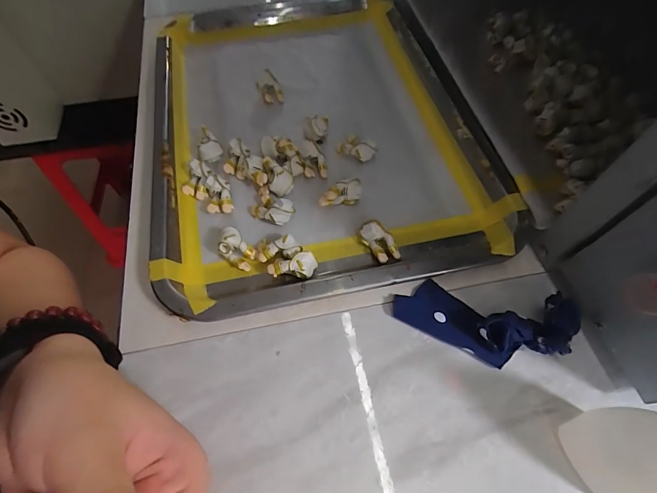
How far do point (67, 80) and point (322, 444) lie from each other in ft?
2.168

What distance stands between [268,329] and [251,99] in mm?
221

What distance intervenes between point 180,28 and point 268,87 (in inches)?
5.43

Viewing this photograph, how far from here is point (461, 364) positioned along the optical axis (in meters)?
0.208

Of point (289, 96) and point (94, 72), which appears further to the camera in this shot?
point (94, 72)

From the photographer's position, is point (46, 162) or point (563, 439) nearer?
point (563, 439)

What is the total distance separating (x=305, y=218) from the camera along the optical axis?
25.9 centimetres

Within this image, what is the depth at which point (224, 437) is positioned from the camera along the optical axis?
18.6cm

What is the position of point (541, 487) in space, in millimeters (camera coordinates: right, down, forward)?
(112, 128, 176)

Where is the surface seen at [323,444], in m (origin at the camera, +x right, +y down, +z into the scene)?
(-0.003, 0.112, 0.186)

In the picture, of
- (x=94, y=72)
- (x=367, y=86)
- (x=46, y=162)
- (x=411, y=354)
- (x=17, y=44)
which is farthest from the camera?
(x=46, y=162)

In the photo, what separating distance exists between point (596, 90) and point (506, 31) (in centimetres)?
11.9

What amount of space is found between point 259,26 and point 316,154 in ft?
0.678

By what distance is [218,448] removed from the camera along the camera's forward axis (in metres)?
0.183

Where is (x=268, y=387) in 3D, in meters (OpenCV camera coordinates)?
(-0.037, 0.086, 0.201)

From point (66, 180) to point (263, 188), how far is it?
0.784 metres

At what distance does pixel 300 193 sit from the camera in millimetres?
270

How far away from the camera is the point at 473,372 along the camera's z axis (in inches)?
8.09

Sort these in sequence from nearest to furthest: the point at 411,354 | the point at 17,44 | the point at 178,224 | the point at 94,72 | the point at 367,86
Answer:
the point at 411,354
the point at 178,224
the point at 367,86
the point at 17,44
the point at 94,72

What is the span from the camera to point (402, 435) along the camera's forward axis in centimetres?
18.8

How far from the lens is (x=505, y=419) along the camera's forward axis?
0.634ft

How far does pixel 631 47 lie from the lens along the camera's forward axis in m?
0.325
